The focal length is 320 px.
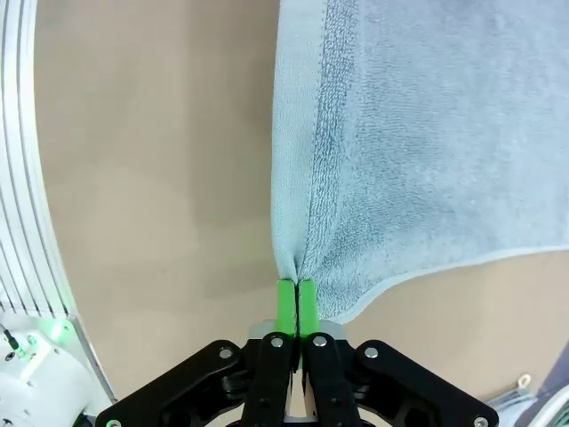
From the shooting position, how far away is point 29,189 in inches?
12.14

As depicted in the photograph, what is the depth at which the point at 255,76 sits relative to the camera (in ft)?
0.557

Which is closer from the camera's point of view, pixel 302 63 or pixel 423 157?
pixel 302 63

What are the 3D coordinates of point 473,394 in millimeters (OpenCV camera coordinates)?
(238, 220, 318)

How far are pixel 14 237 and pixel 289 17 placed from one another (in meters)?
0.433

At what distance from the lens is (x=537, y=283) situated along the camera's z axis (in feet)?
0.845

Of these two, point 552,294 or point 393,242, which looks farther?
point 552,294

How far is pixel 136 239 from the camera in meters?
0.201

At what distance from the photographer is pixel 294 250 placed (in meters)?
0.159

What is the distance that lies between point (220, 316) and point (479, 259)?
20.8 cm

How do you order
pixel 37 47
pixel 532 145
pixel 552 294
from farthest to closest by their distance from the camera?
pixel 552 294 > pixel 532 145 > pixel 37 47

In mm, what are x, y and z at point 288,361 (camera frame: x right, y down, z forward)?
(1, 44, 94)

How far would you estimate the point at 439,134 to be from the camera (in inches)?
7.14

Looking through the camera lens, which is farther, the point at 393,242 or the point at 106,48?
the point at 393,242

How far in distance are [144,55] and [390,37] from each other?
14.3cm

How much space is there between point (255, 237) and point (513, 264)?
0.764 feet

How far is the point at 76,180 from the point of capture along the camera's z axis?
18.1 centimetres

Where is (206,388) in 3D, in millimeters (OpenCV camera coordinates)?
(-25, 52, 88)

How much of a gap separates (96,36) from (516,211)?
32.6 centimetres

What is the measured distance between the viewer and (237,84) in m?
0.171

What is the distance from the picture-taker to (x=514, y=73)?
17.6 centimetres

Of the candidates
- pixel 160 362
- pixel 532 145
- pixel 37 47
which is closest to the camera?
pixel 37 47

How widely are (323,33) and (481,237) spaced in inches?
7.19
